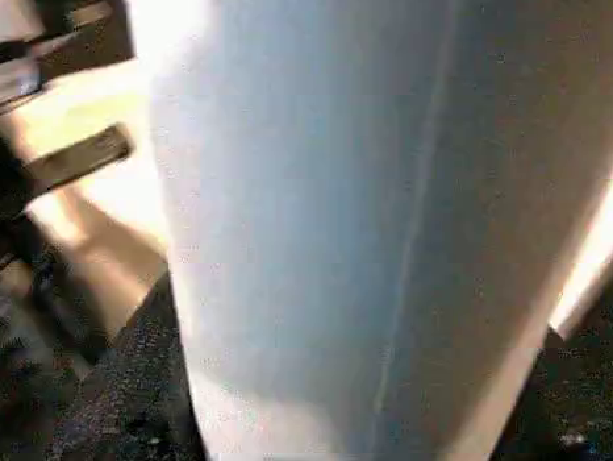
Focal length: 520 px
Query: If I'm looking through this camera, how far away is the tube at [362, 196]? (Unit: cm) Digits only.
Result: 4.6
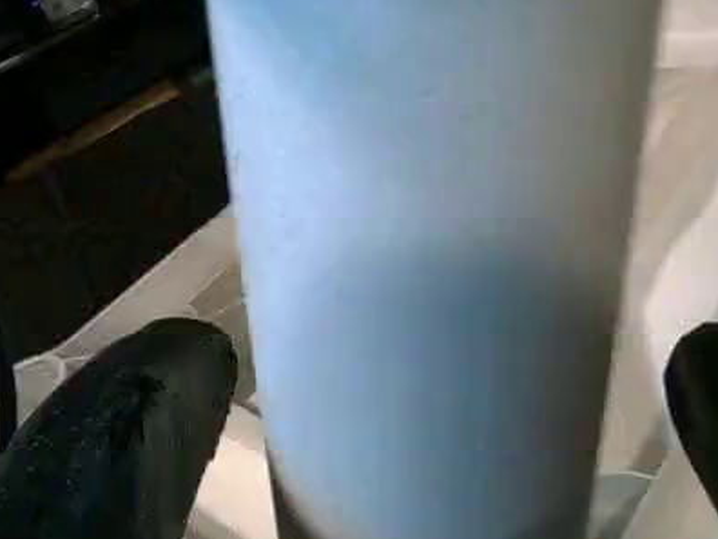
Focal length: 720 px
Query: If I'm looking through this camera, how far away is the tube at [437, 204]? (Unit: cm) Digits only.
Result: 5.4
